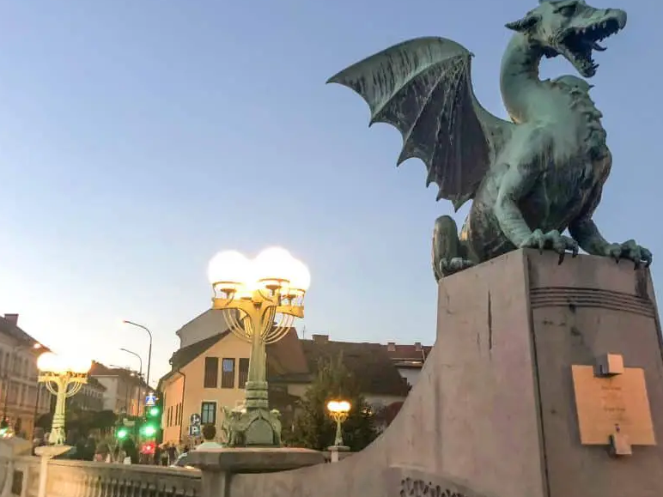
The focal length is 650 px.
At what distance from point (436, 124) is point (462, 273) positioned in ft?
5.52

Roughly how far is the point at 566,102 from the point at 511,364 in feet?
5.91

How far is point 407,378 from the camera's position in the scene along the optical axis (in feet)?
155

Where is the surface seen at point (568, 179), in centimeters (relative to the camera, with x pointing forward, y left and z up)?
(377, -139, 40)

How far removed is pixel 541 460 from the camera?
270 cm

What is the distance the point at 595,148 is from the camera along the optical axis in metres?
3.78

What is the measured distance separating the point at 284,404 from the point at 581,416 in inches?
1540

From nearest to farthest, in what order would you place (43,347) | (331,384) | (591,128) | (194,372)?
(591,128)
(331,384)
(194,372)
(43,347)

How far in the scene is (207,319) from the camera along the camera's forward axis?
57.3 meters

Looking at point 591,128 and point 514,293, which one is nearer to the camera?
point 514,293

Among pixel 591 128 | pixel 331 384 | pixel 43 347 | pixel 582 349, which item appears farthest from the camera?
pixel 43 347

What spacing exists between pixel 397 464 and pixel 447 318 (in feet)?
2.74

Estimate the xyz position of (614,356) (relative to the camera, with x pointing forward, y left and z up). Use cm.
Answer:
(298, -130, -50)

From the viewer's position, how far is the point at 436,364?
11.4 feet

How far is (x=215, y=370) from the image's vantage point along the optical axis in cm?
4258

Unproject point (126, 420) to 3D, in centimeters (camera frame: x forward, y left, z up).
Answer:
(2820, 882, -739)

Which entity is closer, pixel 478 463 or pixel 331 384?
pixel 478 463

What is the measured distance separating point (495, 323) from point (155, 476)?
16.4 ft

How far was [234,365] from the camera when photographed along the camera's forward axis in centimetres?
4272

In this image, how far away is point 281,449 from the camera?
5461 millimetres

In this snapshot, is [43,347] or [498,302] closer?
[498,302]

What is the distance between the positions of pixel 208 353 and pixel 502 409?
4123cm

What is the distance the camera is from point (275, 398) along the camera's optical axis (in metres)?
40.6
